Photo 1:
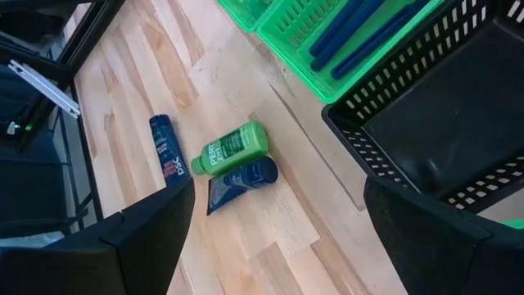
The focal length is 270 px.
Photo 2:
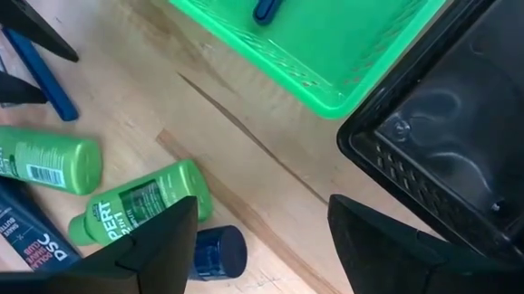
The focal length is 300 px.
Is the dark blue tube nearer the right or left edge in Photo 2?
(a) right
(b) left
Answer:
(b)
